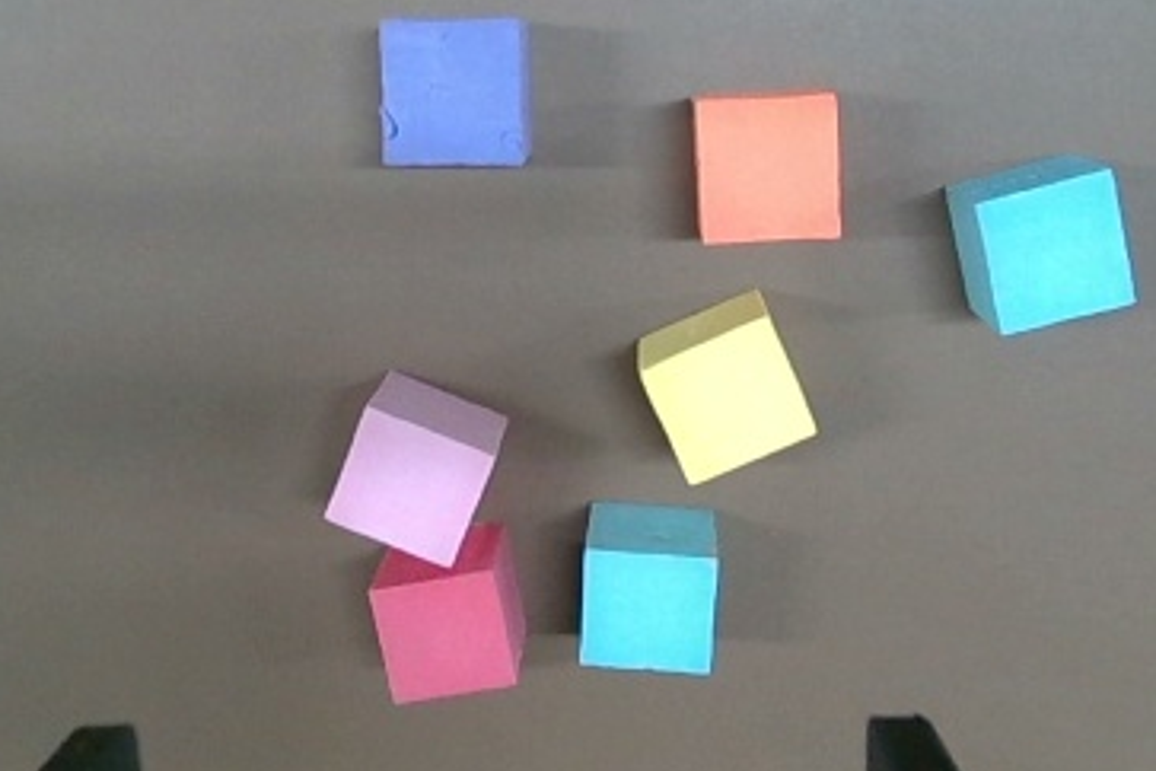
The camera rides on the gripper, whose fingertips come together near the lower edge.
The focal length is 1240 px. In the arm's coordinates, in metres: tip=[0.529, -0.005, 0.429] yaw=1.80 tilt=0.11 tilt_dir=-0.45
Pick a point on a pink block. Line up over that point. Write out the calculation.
Pink block: pixel (450, 622)
Spot straight below the gripper: (621, 229)
Error right in the picture ~ -0.077 m
Error up in the picture ~ -0.176 m
Picture right, in the arm's axes = (cos(yaw), sin(yaw)) = (cos(1.80), sin(1.80)) = (-0.227, 0.974)
Picture up, in the arm's axes = (-sin(yaw), cos(yaw)) = (-0.974, -0.227)
Move = error right * picture right + error up * picture up = -0.077 * (-0.227, 0.974) + (-0.176) * (-0.974, -0.227) = (0.189, -0.035) m
Goal = tip + move = (0.529, -0.005) + (0.189, -0.035) = (0.718, -0.040) m
Length of the move = sqrt(0.189**2 + (-0.035)**2) = 0.192 m
Lined up to begin with (within 0.02 m)? 0.192 >= 0.02, so no
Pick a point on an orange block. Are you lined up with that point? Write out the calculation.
Orange block: pixel (769, 170)
Spot straight below the gripper: (621, 229)
Error right in the picture ~ 0.065 m
Error up in the picture ~ 0.035 m
Picture right, in the arm's axes = (cos(yaw), sin(yaw)) = (cos(1.80), sin(1.80)) = (-0.227, 0.974)
Picture up, in the arm's axes = (-sin(yaw), cos(yaw)) = (-0.974, -0.227)
Move = error right * picture right + error up * picture up = 0.065 * (-0.227, 0.974) + 0.035 * (-0.974, -0.227) = (-0.049, 0.055) m
Goal = tip + move = (0.529, -0.005) + (-0.049, 0.055) = (0.480, 0.050) m
Length of the move = sqrt((-0.049)**2 + 0.055**2) = 0.074 m
Lined up (within 0.02 m)? 0.074 >= 0.02, so no
